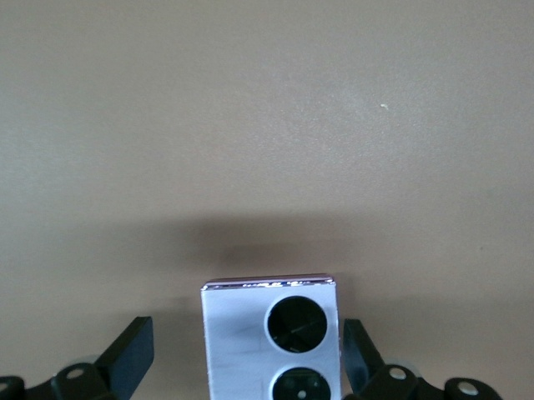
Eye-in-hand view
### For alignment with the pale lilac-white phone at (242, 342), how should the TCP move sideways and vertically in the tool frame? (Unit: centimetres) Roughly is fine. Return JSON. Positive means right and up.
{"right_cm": 0, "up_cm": -1}

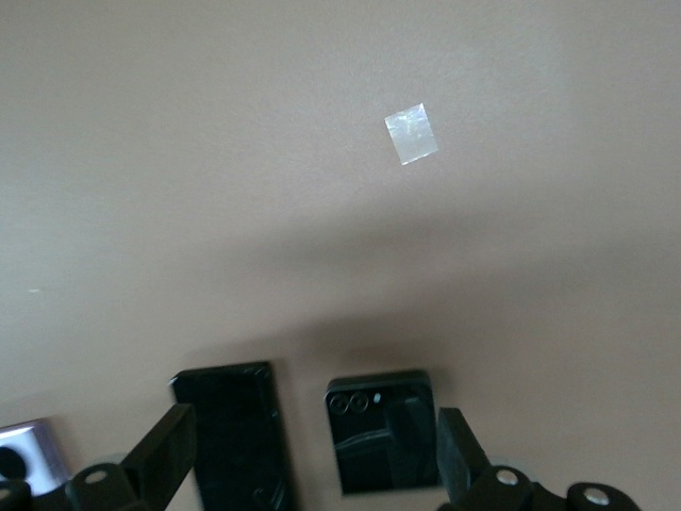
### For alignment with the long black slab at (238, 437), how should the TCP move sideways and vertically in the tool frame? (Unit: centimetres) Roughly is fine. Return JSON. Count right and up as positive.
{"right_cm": -6, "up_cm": -7}

